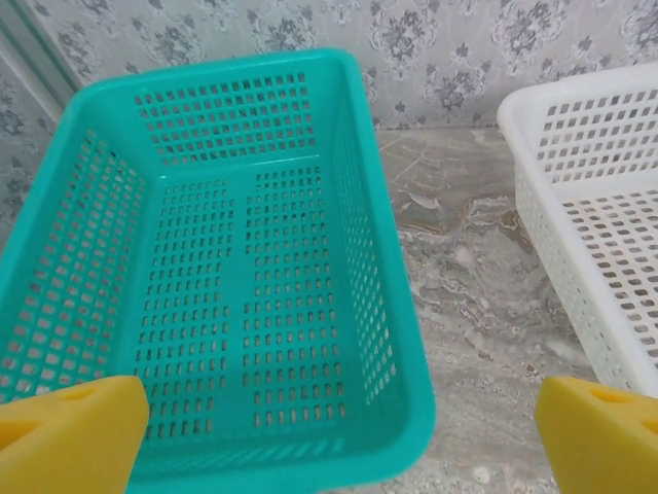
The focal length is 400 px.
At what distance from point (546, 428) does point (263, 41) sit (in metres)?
0.41

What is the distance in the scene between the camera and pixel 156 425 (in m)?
0.30

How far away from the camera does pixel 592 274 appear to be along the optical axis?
222 millimetres

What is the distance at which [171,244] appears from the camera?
0.39 metres

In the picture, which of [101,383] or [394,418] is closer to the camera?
[101,383]

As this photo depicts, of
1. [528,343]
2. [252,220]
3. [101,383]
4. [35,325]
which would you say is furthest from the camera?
[252,220]

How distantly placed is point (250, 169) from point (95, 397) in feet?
1.24

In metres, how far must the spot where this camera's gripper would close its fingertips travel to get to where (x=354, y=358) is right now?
0.22

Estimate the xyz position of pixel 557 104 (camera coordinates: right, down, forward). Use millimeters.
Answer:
(183, -117, 327)

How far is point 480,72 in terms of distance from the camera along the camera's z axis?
41.5 centimetres

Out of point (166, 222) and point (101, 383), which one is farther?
point (166, 222)

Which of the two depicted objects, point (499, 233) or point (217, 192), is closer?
point (499, 233)

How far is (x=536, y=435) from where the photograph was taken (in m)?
0.28

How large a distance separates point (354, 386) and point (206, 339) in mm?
127

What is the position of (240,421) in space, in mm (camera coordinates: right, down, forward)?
(-69, 127, 295)

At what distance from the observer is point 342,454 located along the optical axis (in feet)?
0.61

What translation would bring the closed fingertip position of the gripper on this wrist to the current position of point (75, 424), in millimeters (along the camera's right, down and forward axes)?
(-47, -4, -22)

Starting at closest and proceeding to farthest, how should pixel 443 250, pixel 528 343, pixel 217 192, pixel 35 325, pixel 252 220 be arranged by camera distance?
1. pixel 35 325
2. pixel 528 343
3. pixel 443 250
4. pixel 252 220
5. pixel 217 192

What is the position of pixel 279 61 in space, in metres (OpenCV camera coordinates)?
(-0.050, -0.169, 0.363)

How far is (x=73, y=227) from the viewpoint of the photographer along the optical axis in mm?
317

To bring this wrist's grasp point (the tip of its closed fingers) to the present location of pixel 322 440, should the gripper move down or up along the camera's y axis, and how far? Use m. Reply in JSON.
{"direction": "down", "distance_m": 0.100}

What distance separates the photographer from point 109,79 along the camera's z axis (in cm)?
36.8

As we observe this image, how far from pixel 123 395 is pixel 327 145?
0.37 m

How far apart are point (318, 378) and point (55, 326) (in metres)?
0.19

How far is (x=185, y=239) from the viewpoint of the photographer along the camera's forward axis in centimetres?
38.9

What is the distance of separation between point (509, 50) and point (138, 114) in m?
0.37

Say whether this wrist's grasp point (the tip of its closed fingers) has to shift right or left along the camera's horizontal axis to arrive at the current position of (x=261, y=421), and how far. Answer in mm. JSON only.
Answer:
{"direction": "left", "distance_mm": 54}
